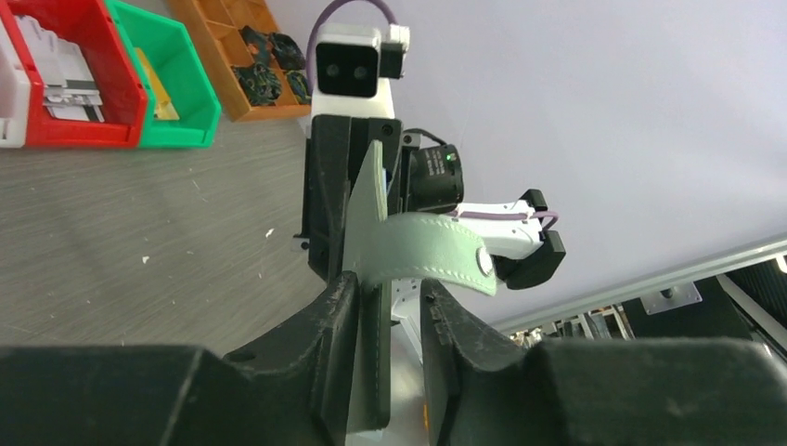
Q1. Check the distance from my fingertips to the white bin located at x=18, y=129. Give it in millimeters.
A1. I'd put it at 444 mm.

